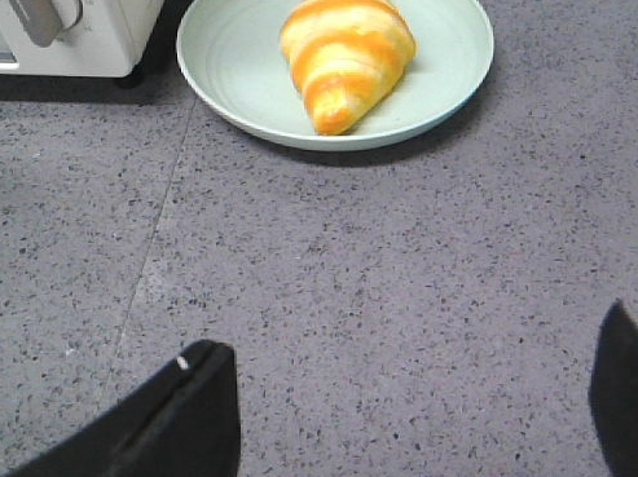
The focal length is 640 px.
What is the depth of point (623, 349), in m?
0.10
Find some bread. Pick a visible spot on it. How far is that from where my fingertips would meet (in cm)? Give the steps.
Where the fingertips would meet: at (414, 382), depth ≈ 11.7 cm
Bread: at (348, 47), depth ≈ 36.7 cm
Forward = object depth - fingertip depth = 36.7 - 11.7 = 25.0 cm
Right of the fingertips ≈ -3.2 cm
Down from the fingertips ≈ -12.4 cm
Total distance = sqrt(forward^2 + right^2 + down^2) = sqrt(25.0^2 + (-3.2)^2 + (-12.4)^2) = 28.1 cm
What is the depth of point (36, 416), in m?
0.27
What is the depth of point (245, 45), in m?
0.42
